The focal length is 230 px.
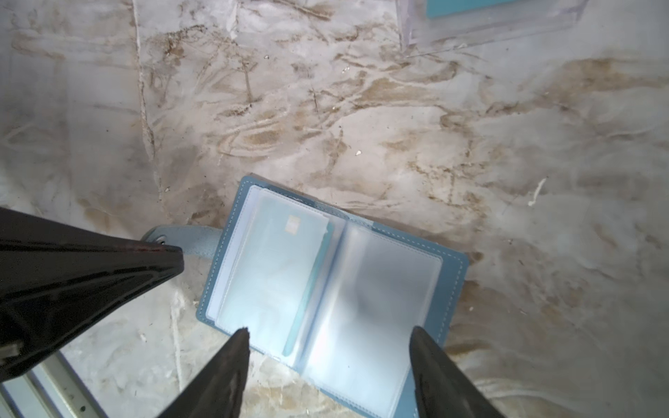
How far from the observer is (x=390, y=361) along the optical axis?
0.135 meters

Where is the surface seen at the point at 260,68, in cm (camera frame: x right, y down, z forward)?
(-5.4, -10.0, 18.2)

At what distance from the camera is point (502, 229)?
142mm

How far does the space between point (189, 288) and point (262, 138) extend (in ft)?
0.393

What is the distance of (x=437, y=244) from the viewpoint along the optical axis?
13.7 cm

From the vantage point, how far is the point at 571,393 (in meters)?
0.129

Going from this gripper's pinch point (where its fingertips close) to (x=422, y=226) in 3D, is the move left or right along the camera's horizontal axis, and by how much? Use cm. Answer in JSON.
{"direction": "right", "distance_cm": 6.1}

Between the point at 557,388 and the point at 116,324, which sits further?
the point at 116,324

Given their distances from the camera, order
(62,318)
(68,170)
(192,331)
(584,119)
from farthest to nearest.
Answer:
(68,170) → (192,331) → (584,119) → (62,318)

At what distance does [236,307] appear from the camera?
0.159m

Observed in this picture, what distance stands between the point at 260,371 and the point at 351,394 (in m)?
0.064

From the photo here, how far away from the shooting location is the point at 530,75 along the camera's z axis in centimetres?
14.7

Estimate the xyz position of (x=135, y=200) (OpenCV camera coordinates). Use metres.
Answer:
(-0.159, -0.005, 0.192)

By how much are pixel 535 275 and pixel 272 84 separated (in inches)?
8.27

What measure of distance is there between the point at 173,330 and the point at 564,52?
0.317m

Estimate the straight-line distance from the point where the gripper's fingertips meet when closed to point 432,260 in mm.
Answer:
76

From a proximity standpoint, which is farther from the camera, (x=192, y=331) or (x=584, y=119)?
(x=192, y=331)

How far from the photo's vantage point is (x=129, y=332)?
0.598 feet

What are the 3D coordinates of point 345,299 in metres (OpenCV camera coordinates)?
(0.010, 0.054, 0.145)

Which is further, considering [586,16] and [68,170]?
[68,170]

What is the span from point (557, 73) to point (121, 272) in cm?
26.6

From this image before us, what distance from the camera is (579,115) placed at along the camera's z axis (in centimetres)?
14.0

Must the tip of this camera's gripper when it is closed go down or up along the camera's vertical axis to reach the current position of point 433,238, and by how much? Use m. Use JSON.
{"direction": "up", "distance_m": 0.032}

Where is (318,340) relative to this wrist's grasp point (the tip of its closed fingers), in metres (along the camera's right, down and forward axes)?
(-0.006, 0.028, 0.052)

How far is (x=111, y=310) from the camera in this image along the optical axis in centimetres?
12.4

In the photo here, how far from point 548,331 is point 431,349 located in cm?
10.8

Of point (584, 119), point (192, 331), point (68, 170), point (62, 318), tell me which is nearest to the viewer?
point (62, 318)
